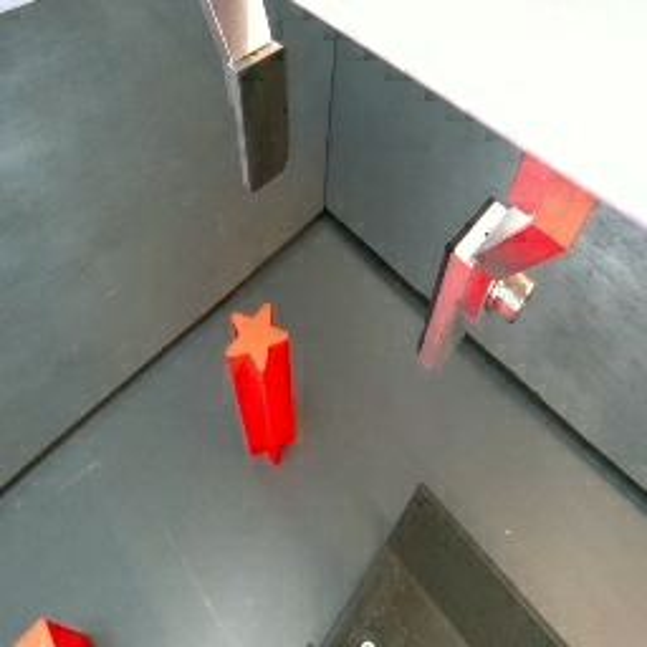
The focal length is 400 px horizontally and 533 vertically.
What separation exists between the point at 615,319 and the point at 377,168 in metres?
0.209

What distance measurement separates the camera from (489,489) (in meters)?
0.284

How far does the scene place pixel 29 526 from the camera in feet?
0.891

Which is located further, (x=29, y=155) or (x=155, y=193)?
(x=155, y=193)

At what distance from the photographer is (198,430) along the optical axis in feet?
1.000

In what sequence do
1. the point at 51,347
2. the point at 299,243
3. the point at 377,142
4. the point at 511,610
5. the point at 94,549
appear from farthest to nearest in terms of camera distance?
the point at 299,243 > the point at 377,142 > the point at 51,347 > the point at 94,549 > the point at 511,610

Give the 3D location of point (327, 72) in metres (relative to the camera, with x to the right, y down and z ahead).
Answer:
(0.011, -0.183, 0.377)

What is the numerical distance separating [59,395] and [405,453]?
26.1 cm

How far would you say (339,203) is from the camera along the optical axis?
0.399 metres

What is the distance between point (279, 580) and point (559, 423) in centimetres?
23.2

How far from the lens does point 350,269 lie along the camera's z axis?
38.3 cm

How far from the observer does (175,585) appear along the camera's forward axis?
25.5cm

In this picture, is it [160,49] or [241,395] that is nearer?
[241,395]

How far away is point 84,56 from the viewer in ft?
0.958

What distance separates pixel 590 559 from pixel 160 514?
0.294 metres

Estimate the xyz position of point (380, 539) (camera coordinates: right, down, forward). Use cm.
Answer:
(4.4, 10.9, 26.9)

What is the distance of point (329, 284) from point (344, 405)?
0.097 metres

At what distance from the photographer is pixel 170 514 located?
276mm

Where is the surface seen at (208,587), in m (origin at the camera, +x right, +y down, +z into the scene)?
(-0.070, 0.127, 0.255)

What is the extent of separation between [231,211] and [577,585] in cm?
33.6

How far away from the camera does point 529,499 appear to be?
281 mm

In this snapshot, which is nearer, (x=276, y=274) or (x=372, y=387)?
(x=372, y=387)

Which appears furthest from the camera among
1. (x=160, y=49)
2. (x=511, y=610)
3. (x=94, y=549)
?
(x=160, y=49)
